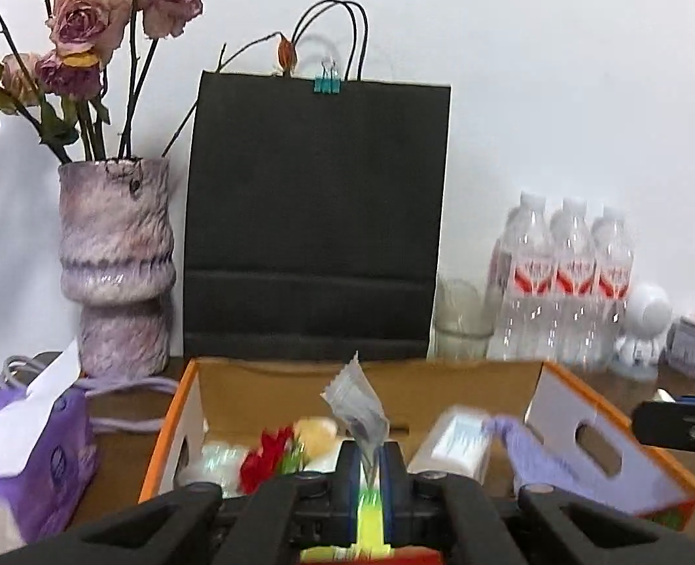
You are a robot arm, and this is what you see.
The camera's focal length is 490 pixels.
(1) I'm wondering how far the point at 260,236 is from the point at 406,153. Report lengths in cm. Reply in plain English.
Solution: About 15.9 cm.
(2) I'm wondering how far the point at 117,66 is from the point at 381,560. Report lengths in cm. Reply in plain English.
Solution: About 58.4 cm.
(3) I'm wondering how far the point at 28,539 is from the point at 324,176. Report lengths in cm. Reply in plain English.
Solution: About 38.8 cm.
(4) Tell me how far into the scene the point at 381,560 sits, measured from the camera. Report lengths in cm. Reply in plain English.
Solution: Close to 18.7 cm.
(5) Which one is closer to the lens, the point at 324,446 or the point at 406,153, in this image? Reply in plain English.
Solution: That would be the point at 324,446.
